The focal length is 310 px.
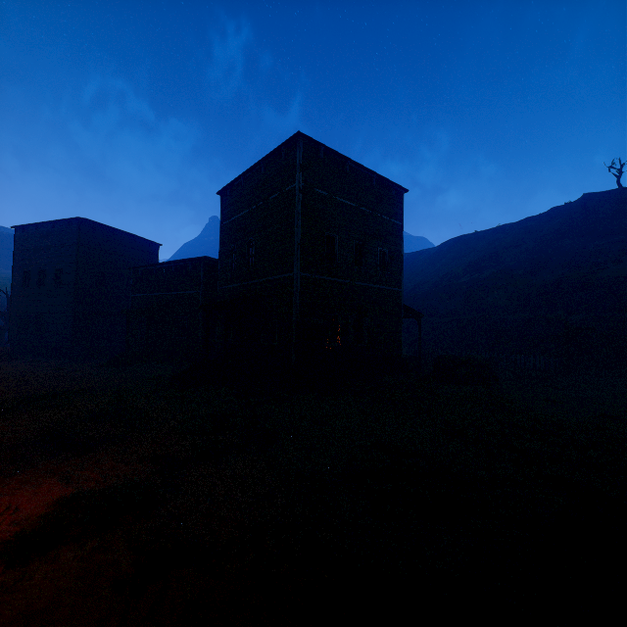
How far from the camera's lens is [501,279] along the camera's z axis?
33.0 metres

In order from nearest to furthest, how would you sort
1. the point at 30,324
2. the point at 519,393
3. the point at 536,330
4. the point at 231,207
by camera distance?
the point at 519,393 → the point at 231,207 → the point at 536,330 → the point at 30,324

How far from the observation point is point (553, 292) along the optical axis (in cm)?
2602

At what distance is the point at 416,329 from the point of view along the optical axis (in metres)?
32.2

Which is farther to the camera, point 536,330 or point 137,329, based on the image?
point 137,329

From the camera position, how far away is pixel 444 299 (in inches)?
1439

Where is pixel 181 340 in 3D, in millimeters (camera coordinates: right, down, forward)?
(-9024, 1845, 21469)

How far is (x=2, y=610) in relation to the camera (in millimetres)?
2979

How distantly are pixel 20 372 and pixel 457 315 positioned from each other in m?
35.7

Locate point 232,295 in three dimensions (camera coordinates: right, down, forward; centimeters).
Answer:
(-467, -105, 1811)

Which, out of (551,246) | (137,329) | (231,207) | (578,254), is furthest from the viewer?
(551,246)

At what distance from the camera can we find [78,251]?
24984 mm

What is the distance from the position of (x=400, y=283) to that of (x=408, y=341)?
41.8 feet

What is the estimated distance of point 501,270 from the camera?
35.6m

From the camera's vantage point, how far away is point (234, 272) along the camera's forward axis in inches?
704

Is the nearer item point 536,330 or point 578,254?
point 536,330

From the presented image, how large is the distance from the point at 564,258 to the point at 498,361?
19.0 metres

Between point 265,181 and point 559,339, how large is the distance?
20918mm

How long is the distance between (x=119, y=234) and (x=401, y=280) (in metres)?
25.3

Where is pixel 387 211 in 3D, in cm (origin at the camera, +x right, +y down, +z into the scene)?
(424, -587, 1798)

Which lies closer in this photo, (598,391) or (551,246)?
(598,391)

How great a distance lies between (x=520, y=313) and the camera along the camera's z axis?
80.9 ft

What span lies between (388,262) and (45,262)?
91.2 ft
